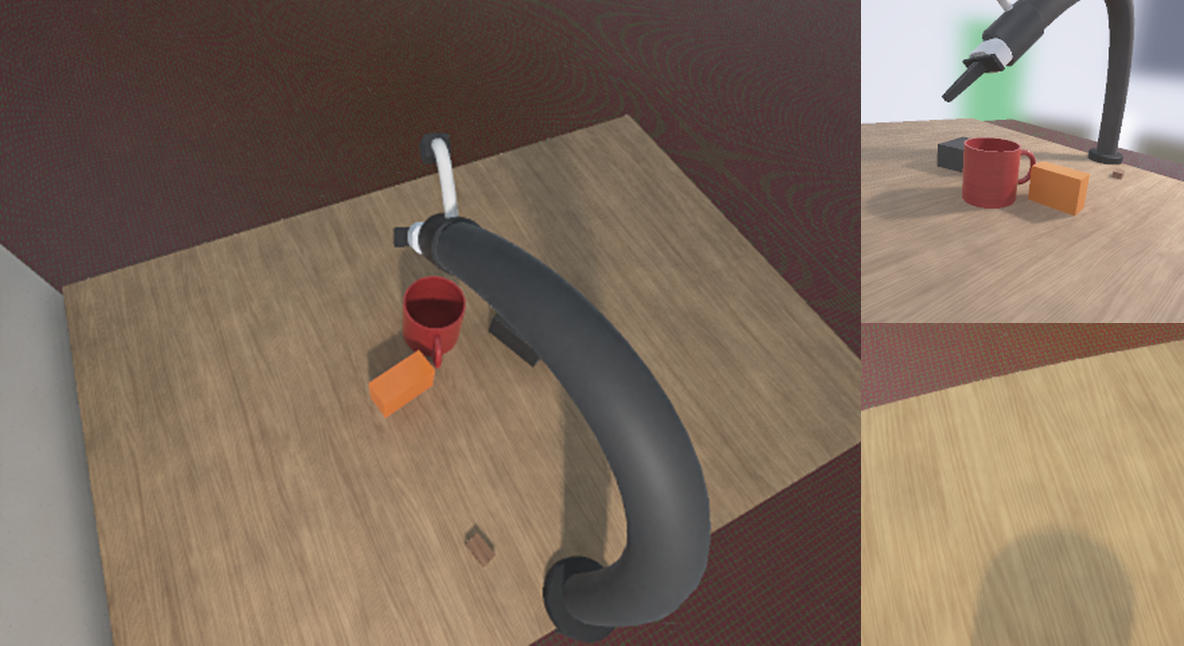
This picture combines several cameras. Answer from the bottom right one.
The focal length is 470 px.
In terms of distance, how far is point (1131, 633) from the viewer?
279 mm

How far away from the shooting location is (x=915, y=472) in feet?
1.08

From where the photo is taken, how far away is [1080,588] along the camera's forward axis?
0.960ft

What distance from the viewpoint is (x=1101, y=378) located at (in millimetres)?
366

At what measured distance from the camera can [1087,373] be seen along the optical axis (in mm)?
368

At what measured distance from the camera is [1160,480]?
0.33 meters

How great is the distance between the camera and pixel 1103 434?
1.125 feet

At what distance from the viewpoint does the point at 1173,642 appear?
27.6cm

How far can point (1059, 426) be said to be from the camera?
0.35 meters
